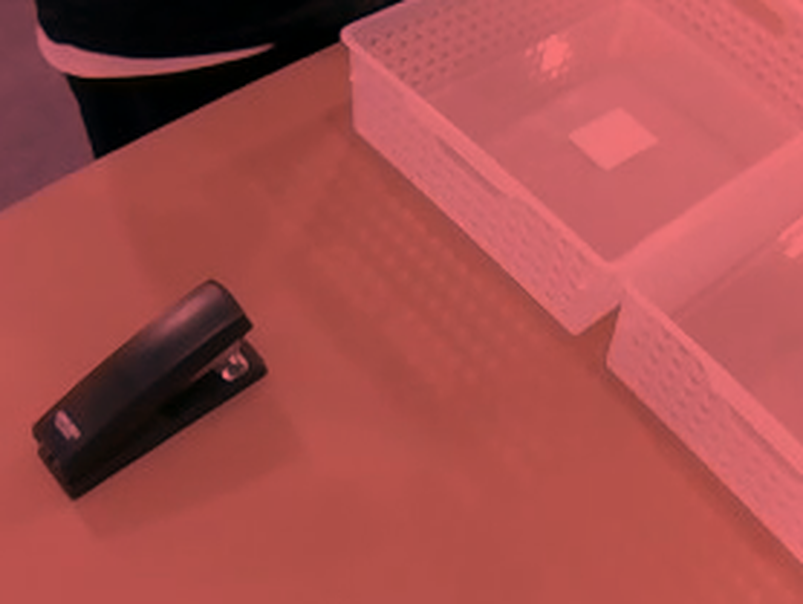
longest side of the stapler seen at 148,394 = 5 inches
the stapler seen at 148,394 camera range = 19 inches
